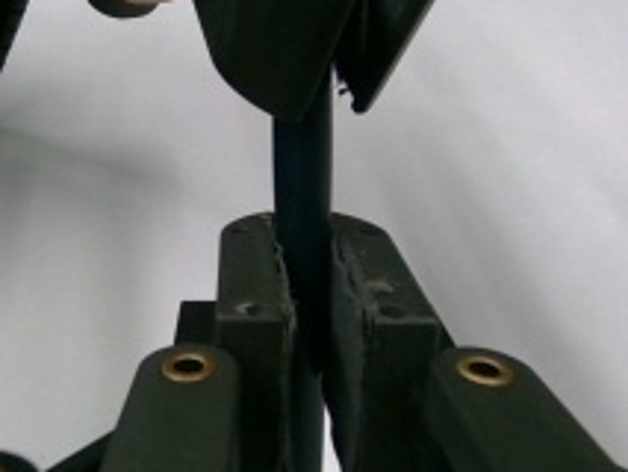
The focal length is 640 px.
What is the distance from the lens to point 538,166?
0.285 metres

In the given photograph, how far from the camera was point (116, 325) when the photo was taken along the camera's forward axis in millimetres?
236

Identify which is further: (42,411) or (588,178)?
(588,178)

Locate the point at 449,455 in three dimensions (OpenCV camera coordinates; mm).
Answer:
(13, 22, 66)

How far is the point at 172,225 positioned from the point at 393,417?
0.684ft

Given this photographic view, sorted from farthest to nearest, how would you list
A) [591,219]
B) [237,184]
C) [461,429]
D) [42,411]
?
[237,184] → [591,219] → [42,411] → [461,429]

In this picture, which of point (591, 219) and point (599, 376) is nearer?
point (599, 376)

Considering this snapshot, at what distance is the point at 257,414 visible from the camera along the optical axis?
0.077 m

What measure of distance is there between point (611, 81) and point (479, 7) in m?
0.098

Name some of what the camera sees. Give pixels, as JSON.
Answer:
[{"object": "dark stem", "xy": [305, 181]}]

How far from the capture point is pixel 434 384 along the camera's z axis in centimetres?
7.0

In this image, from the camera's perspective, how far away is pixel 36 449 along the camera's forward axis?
202mm

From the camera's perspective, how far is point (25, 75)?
1.228ft

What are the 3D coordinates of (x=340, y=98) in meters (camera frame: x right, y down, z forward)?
(0.013, -0.070, 0.331)

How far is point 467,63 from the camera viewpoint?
34.7 centimetres

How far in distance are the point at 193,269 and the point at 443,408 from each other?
19.6 centimetres

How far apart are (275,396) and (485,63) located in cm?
30.5

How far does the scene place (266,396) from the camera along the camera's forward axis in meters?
0.076
